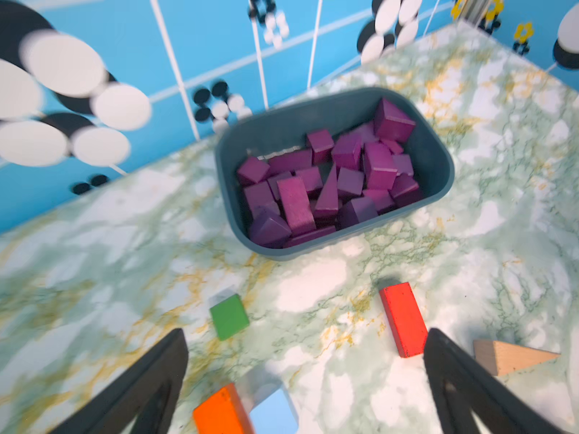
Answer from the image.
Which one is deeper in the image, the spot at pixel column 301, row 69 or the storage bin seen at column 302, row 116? The spot at pixel column 301, row 69
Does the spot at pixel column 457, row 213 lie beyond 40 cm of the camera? No
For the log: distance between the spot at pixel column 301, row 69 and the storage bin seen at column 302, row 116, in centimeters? 13.2 cm
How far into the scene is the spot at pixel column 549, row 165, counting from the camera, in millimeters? 326 mm
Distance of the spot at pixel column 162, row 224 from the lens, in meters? 0.298 m
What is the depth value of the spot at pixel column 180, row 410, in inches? 9.0 in
